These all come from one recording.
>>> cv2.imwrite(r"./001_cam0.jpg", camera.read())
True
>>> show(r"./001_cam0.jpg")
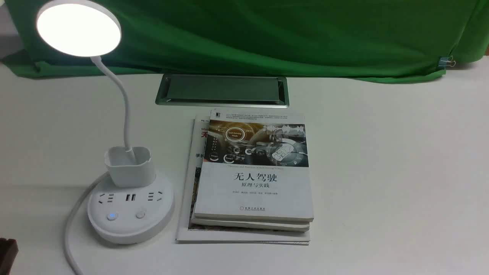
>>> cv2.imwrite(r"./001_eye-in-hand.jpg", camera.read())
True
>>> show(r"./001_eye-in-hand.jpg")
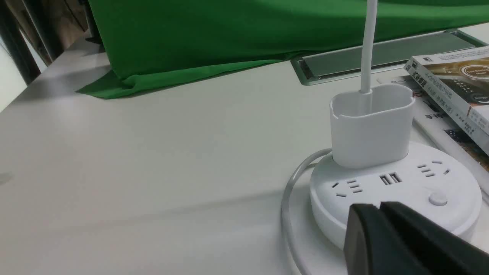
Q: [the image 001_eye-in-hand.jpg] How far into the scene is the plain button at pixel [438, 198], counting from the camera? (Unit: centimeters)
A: Approx. 26.5 centimetres.
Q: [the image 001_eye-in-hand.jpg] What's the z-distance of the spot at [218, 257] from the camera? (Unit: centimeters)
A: Approx. 29.7 centimetres.
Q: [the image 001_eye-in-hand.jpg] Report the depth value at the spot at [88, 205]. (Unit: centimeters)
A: Approx. 38.6 centimetres.
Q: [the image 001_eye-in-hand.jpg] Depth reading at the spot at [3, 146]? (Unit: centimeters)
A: Approx. 54.8 centimetres.
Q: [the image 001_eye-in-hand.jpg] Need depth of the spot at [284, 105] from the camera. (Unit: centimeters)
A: Approx. 49.5 centimetres.
